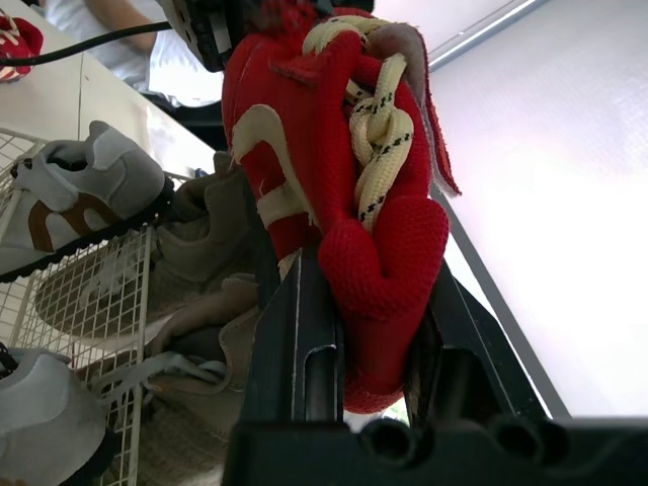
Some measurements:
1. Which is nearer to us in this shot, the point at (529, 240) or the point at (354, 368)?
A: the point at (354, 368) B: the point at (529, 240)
A
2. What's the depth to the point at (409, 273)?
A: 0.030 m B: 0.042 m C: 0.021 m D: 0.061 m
D
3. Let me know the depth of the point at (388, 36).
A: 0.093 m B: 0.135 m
A
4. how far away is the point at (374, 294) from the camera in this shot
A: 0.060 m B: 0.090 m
A
